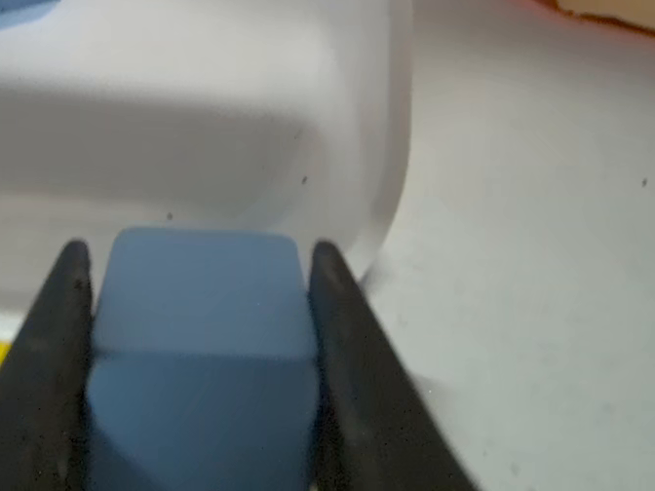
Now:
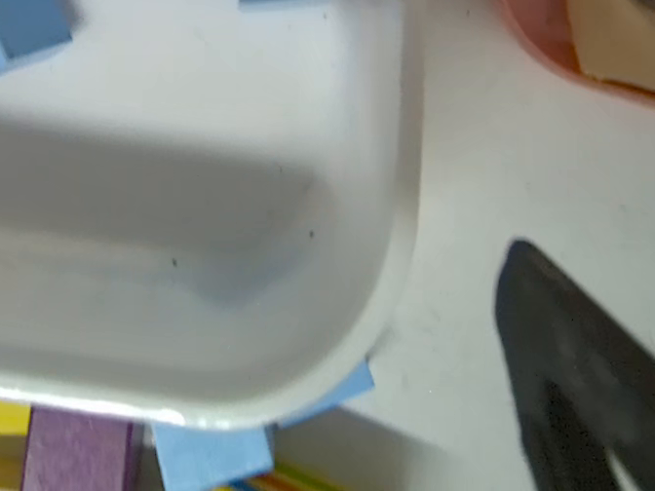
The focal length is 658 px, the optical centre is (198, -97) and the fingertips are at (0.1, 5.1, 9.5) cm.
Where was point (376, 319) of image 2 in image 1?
[371, 257]
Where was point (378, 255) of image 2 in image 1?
[372, 194]
